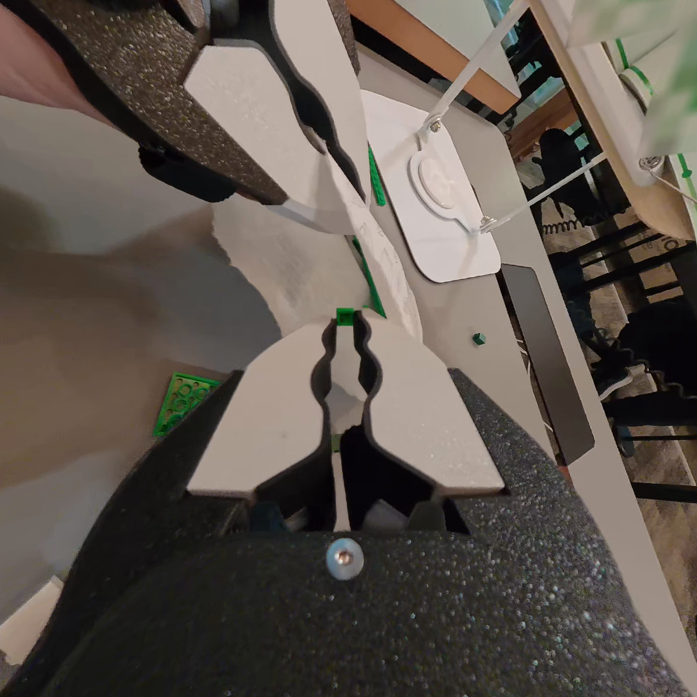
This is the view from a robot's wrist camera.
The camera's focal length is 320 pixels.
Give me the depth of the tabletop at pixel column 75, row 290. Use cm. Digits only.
15.7
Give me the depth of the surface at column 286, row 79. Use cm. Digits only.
10.3
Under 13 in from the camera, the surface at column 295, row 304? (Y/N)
Y
